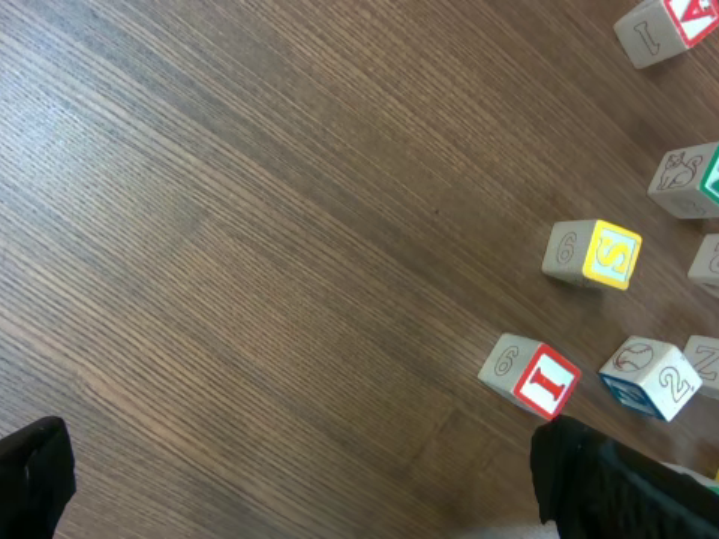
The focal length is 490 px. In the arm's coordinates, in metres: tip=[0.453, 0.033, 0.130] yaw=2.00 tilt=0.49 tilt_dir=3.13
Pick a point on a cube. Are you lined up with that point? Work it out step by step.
Cube: at (650, 379)
Going straight down, the gripper lands at: (244, 336)
Offset right in the picture ≈ 0.209 m
Offset up in the picture ≈ -0.024 m
Picture right, in the arm's axes = (cos(yaw), sin(yaw)) = (cos(2.00), sin(2.00)) = (-0.416, 0.909)
Picture up, in the arm's axes = (-sin(yaw), cos(yaw)) = (-0.909, -0.416)
Move = offset right × picture right + offset up × picture up = 0.209 × (-0.416, 0.909) + (-0.024) × (-0.909, -0.416) = (-0.065, 0.200) m
New position = tip + move = (0.453, 0.033) + (-0.065, 0.200) = (0.388, 0.233) m
Length of the move = √((-0.065)² + 0.200²) = 0.210 m
Lined up (within 0.02 m)? 0.210 ≥ 0.02, so no
